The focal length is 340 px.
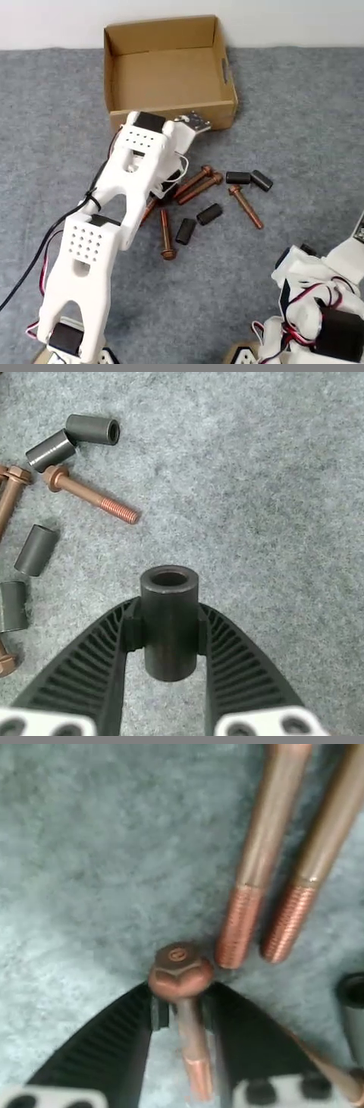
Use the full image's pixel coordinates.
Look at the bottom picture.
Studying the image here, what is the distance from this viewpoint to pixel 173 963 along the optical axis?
10.1 centimetres

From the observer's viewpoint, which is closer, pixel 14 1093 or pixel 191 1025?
pixel 14 1093

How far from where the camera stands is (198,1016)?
0.365ft

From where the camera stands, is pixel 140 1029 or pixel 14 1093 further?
pixel 140 1029

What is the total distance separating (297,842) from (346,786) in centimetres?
2.0

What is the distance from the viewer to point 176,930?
11.0cm

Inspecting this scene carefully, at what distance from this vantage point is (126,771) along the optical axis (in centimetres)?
8.8

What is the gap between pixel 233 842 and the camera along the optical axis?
0.320 feet

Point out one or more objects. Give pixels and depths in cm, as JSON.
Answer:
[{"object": "copper bolt", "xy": [188, 1043], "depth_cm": 11.8}]

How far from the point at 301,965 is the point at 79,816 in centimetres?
8.5

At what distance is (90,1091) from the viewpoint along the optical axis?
7.7cm

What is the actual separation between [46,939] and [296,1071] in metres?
0.082

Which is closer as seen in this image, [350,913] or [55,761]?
[55,761]

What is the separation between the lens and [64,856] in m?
0.098

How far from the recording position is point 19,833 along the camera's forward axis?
0.095 metres

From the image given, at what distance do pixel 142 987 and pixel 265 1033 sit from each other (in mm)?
44

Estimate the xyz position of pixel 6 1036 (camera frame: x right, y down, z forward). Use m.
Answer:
(-0.065, 0.041, 0.129)

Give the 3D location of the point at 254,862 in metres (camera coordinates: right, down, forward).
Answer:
(0.019, -0.017, 0.090)
